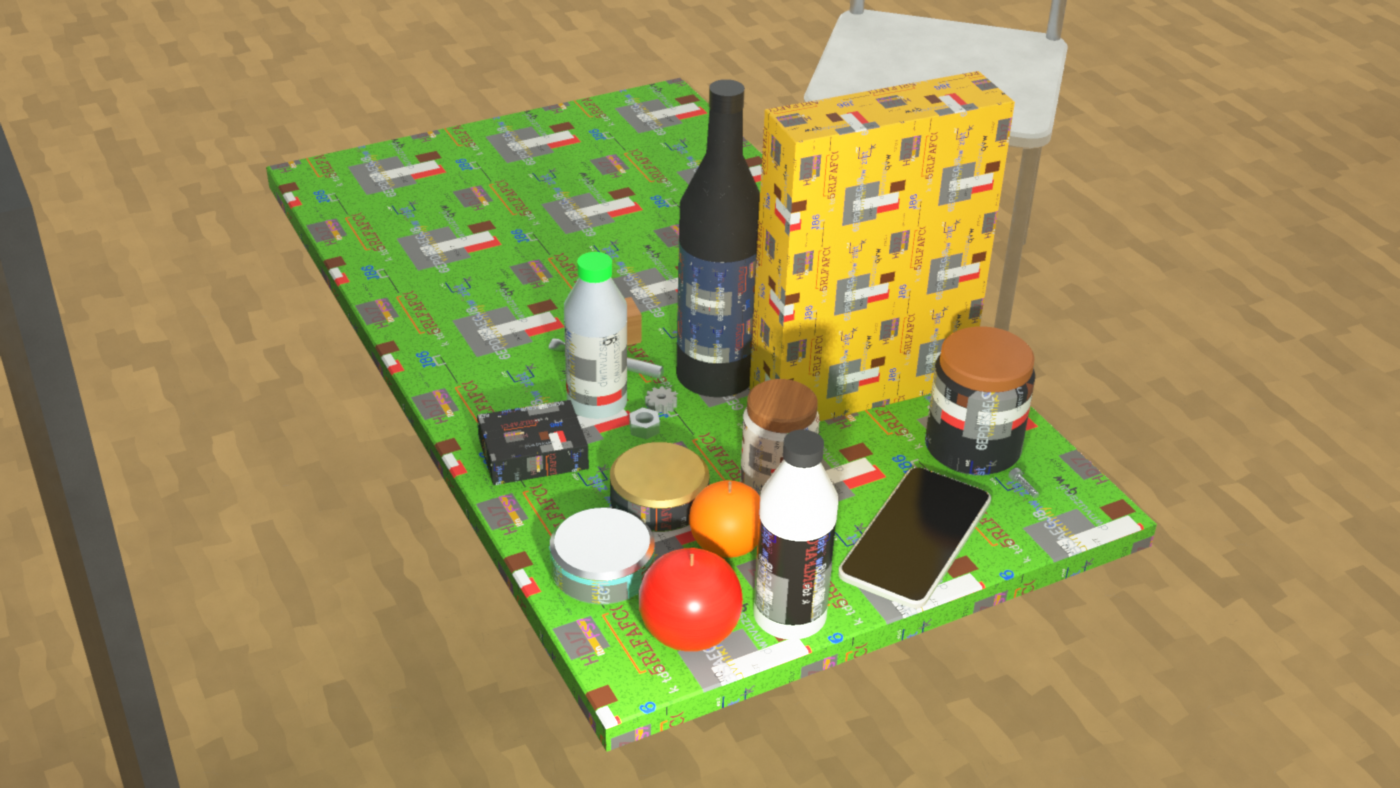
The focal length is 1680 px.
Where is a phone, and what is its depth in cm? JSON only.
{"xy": [915, 537], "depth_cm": 141.0}
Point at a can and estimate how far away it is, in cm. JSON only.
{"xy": [601, 555], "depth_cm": 134.5}
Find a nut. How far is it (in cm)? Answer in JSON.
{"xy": [644, 423], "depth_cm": 153.5}
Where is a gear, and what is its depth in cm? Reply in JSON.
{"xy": [661, 400], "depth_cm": 154.7}
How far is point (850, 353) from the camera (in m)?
1.507
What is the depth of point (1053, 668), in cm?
253.3
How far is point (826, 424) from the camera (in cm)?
154.1
